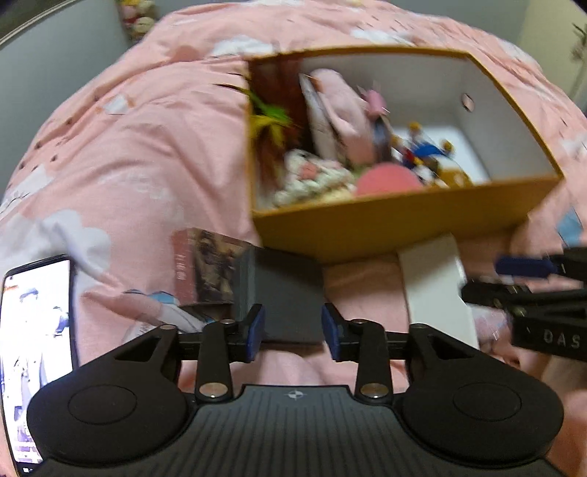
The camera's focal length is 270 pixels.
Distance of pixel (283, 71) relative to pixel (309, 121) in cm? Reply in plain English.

That's roughly 7.2 cm.

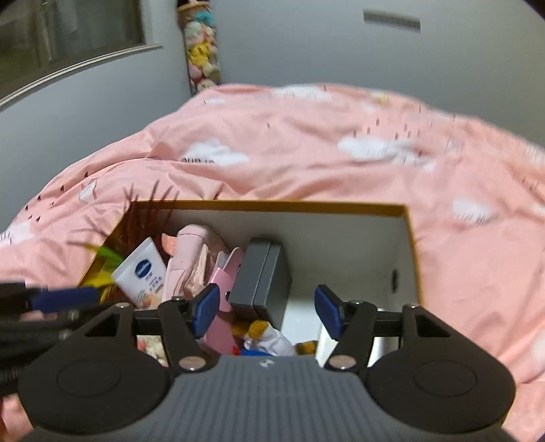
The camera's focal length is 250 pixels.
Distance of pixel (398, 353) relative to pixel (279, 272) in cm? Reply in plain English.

That's roughly 18.4 cm.

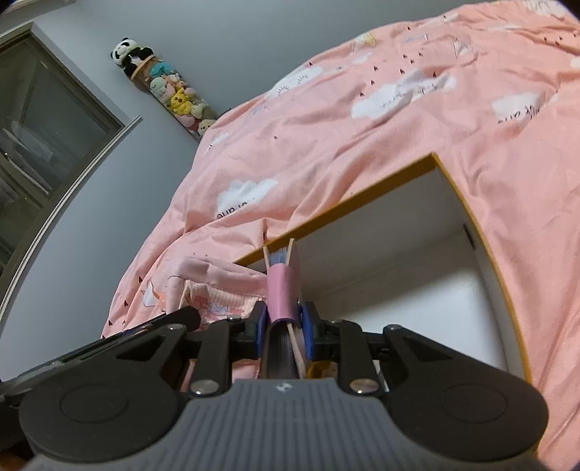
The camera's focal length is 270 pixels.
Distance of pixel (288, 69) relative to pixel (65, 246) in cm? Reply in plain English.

That's roughly 187.0 cm.

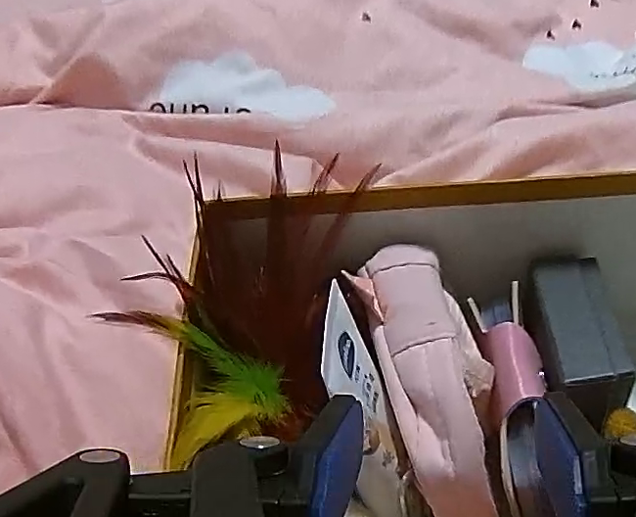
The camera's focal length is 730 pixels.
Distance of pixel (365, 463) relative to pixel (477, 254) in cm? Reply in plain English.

That's roughly 12.0 cm.

